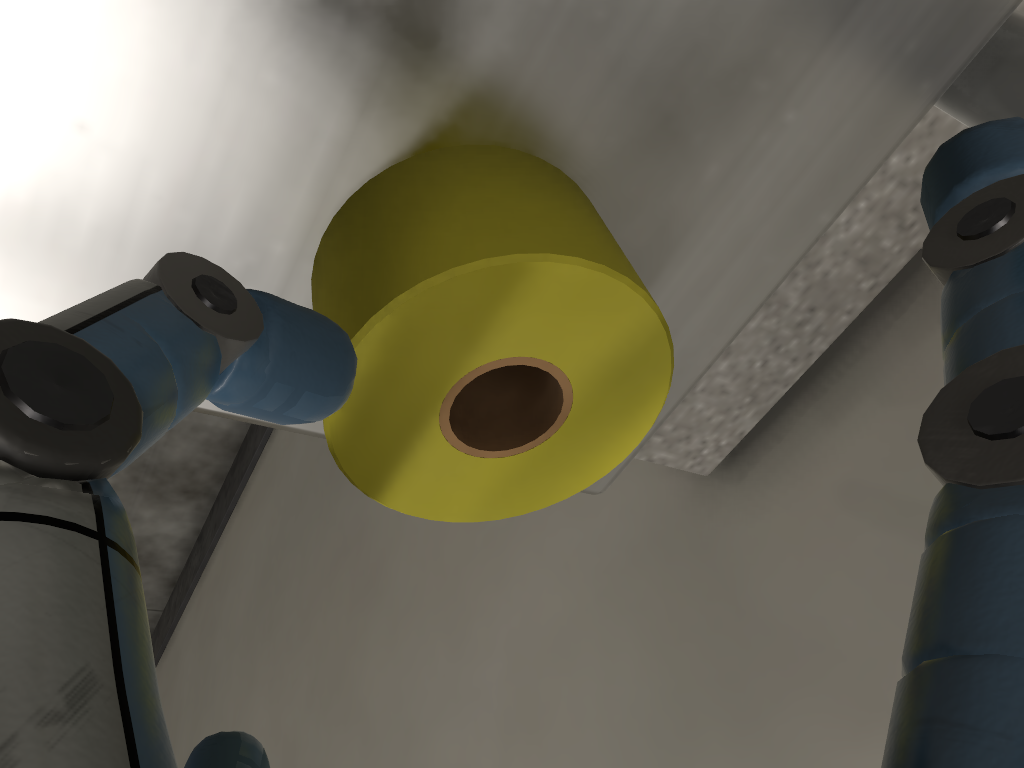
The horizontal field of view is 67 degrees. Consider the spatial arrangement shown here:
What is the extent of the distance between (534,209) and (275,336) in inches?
2.54

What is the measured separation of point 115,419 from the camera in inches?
2.48

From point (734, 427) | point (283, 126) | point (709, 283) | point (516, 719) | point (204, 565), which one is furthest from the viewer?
point (204, 565)

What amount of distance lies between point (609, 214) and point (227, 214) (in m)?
0.08

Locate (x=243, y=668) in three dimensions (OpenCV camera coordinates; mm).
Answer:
(-409, 433, 1173)

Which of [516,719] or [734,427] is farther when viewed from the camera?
[516,719]

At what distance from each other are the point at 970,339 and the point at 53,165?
15.0 cm

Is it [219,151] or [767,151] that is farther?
[767,151]

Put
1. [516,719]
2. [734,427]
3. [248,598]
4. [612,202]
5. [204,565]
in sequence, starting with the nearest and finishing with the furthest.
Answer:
[612,202]
[734,427]
[516,719]
[248,598]
[204,565]

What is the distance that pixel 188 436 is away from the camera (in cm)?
145.5

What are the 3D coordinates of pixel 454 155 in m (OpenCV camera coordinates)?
(-0.012, -0.046, 0.155)

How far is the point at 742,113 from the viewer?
0.557 ft

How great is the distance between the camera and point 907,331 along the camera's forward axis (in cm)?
37.3

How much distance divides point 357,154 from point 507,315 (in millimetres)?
50

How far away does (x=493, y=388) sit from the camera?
172 mm

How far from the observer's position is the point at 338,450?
147mm

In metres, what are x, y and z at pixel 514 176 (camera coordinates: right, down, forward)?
(0.000, -0.041, 0.150)

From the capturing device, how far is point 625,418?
16.1 cm

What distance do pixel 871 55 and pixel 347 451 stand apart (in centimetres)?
14.0

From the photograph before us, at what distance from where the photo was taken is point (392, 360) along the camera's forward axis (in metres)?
0.14

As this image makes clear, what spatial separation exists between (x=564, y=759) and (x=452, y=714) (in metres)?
0.16

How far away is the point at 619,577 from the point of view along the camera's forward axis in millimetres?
506

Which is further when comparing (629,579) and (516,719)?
(516,719)
